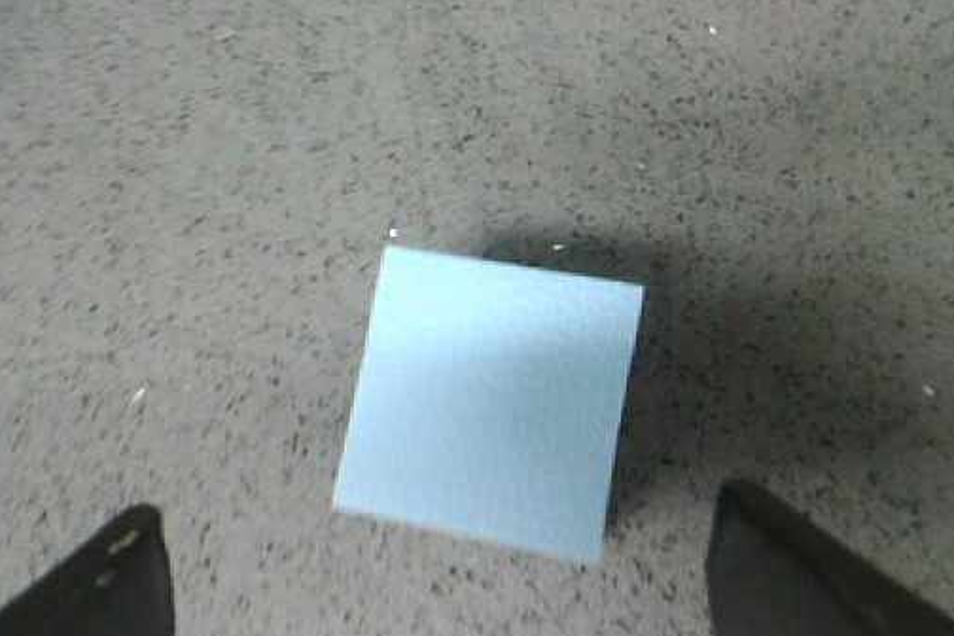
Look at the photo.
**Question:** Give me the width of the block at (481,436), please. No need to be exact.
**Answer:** roughly 6 centimeters

